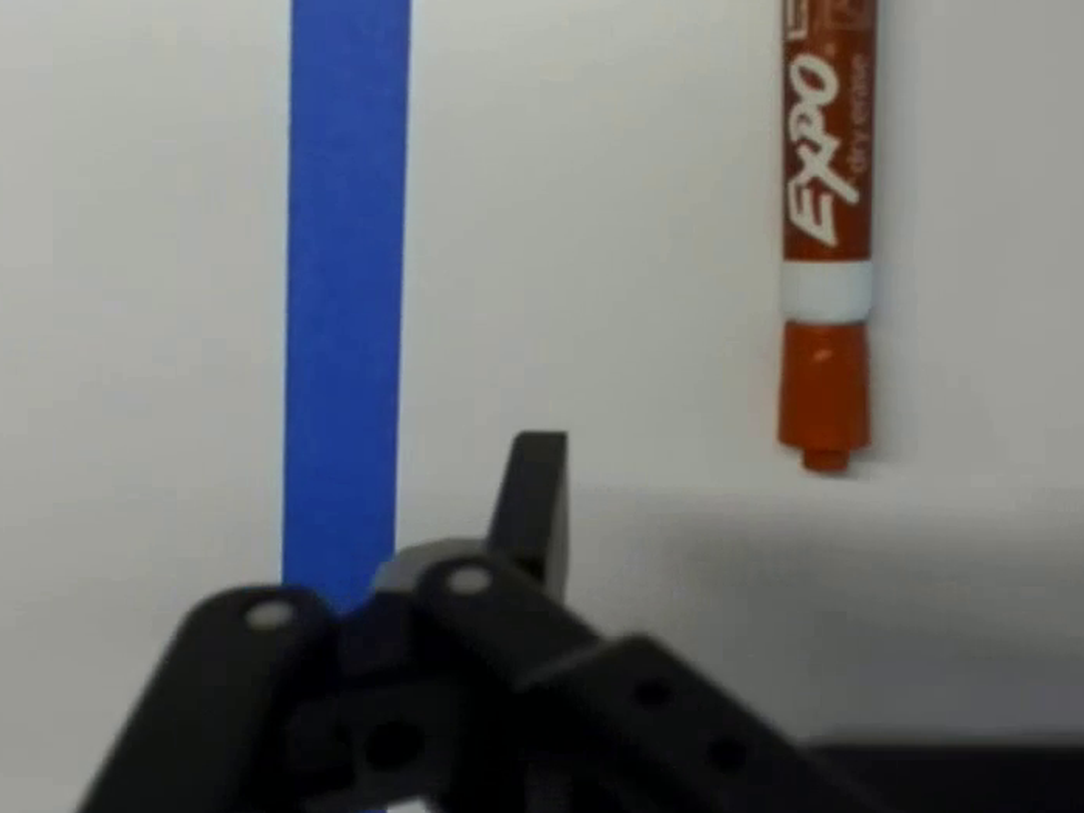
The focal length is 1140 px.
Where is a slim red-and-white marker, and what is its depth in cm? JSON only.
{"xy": [828, 134], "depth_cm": 20.9}
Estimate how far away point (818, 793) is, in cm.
7.9
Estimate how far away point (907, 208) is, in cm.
22.0
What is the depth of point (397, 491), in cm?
23.7
